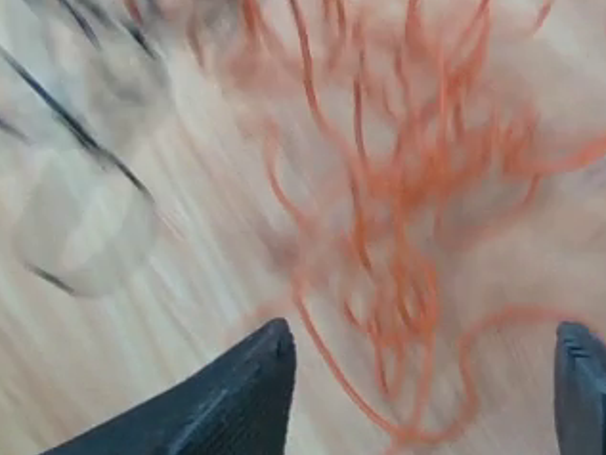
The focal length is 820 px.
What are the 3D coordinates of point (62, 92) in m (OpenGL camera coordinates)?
(-0.095, 0.055, -0.360)

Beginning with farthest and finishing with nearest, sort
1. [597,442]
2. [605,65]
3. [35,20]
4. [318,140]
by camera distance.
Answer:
[35,20]
[318,140]
[605,65]
[597,442]

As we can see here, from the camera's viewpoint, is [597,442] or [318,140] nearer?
[597,442]

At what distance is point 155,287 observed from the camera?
29.1cm

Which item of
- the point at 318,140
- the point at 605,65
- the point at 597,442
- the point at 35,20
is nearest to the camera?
the point at 597,442

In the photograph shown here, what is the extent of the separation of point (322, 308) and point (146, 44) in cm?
15.5

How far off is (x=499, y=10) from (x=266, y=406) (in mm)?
216

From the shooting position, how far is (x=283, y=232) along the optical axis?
28.3 cm

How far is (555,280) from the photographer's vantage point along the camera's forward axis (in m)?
0.237

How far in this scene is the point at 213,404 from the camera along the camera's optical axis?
0.348 ft

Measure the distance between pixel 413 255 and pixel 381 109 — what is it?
62mm

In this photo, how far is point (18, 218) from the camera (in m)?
0.331

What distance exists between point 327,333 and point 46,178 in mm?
140

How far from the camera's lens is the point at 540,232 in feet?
0.811

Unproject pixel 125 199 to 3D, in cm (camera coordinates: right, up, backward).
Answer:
(-6.2, 1.0, -31.7)

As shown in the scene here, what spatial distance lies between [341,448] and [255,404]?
0.399ft

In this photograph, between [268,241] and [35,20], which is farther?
[35,20]

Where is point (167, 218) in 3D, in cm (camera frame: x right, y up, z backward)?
(-4.6, 0.3, -30.4)

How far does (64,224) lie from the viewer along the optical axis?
0.321m

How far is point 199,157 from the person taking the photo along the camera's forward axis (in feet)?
1.031

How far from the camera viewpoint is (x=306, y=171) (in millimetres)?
293

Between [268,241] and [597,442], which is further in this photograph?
[268,241]

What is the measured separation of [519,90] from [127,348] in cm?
15.7
